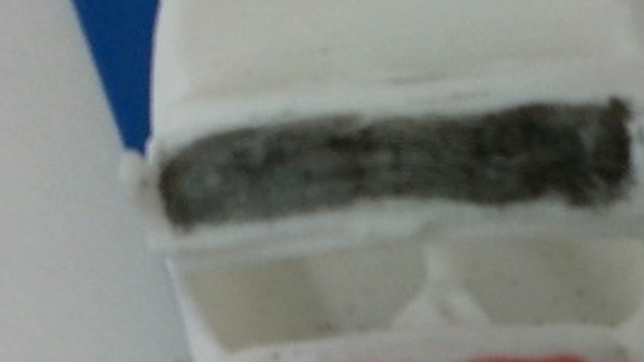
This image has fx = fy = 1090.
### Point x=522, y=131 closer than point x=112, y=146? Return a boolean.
True

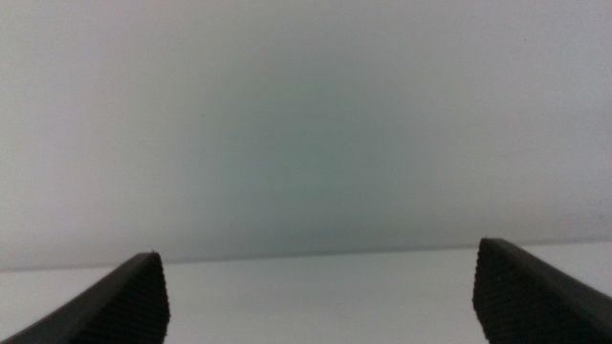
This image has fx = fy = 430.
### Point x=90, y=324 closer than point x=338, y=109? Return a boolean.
True

